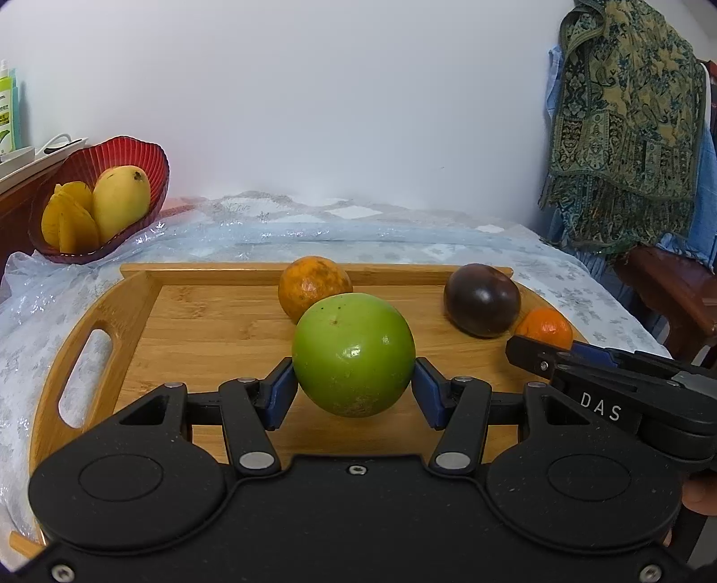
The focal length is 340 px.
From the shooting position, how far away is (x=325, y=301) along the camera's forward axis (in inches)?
5.68

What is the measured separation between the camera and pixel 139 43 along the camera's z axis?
1.243ft

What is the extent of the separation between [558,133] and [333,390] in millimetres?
685

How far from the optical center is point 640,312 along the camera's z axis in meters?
0.512

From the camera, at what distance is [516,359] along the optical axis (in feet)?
0.614

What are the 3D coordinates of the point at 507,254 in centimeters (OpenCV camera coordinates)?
(21.0, -3.9, 43.4)

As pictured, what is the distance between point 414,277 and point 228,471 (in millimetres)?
262

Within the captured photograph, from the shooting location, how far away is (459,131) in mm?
567

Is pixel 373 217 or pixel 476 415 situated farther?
pixel 373 217

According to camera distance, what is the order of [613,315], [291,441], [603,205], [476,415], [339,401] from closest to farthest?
1. [476,415]
2. [339,401]
3. [291,441]
4. [613,315]
5. [603,205]

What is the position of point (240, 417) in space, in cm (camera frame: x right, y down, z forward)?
(-3.0, 3.5, 7.9)

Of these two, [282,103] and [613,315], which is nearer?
[613,315]

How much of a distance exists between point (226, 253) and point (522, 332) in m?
0.289

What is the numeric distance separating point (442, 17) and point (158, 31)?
1.642 feet

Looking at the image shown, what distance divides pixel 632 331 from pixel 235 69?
70.6 cm

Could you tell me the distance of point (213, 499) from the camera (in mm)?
46

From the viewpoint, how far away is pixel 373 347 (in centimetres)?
12.4

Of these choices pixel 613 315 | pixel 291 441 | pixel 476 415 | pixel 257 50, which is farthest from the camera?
pixel 257 50

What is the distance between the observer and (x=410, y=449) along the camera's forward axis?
17.0 centimetres

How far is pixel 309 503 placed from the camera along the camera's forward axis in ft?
0.162

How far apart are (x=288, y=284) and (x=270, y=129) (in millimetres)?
414

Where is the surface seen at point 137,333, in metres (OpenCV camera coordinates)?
(-0.164, 0.038, 0.209)

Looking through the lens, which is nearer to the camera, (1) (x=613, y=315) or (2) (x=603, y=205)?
(1) (x=613, y=315)
